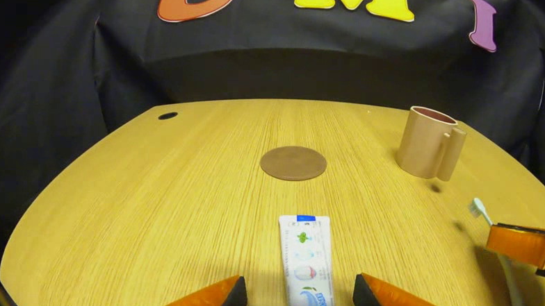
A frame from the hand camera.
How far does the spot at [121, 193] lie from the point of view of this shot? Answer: 24.7 cm
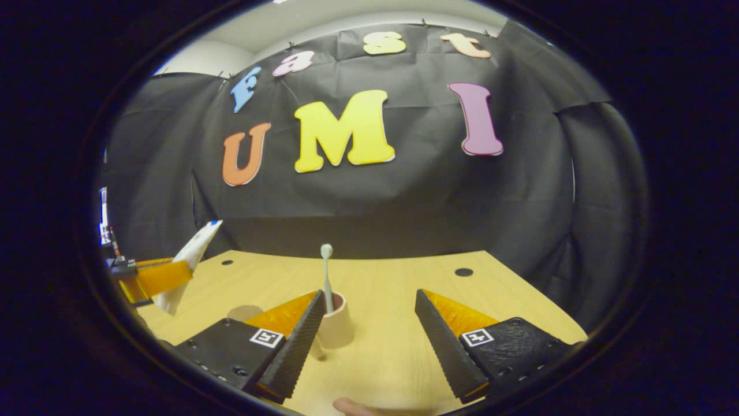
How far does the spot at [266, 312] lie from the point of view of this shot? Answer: 9.3 cm
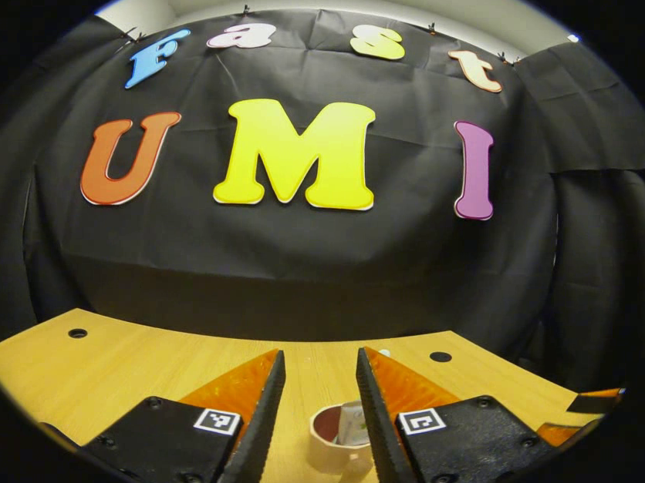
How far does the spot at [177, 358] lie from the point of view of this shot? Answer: 36.3 cm
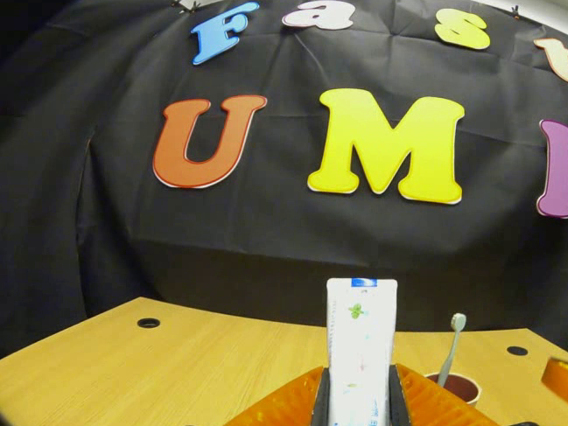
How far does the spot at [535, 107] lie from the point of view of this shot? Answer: 48.5 cm
